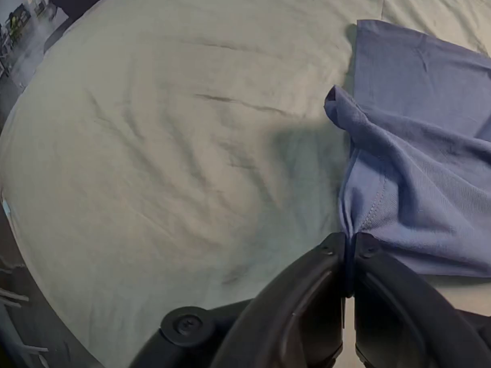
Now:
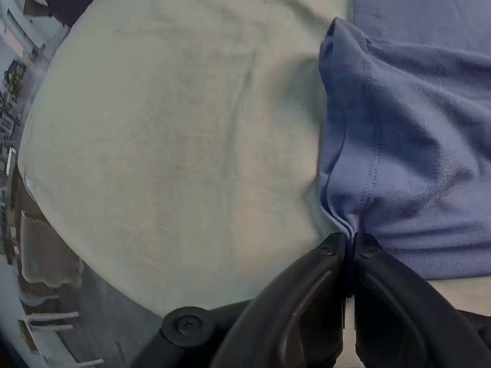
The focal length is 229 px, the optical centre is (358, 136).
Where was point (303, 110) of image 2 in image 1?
hidden
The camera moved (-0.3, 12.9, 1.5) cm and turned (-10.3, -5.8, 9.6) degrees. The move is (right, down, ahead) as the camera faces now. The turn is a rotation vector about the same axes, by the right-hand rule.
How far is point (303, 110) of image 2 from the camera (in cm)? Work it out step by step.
Match in image 1: hidden, so can't triangulate
Estimated depth ≈ 13.1 cm
